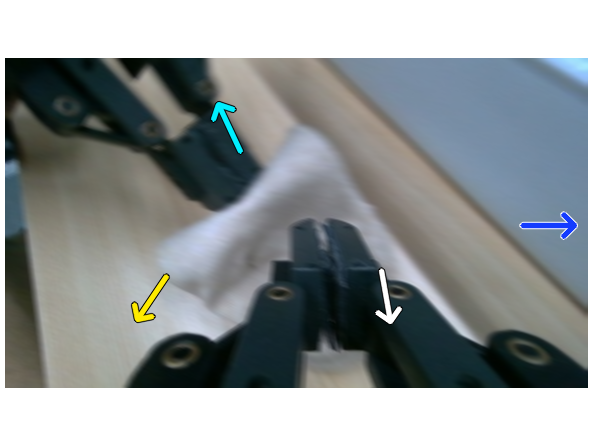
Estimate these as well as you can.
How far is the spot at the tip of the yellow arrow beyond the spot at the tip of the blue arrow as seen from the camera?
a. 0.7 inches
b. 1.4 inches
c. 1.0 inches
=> b
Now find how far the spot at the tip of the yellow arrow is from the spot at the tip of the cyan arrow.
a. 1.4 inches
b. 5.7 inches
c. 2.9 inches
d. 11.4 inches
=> b
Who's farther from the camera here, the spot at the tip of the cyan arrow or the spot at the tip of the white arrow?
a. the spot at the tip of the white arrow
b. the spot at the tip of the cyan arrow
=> b
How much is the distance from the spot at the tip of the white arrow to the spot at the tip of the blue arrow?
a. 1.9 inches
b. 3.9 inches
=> b
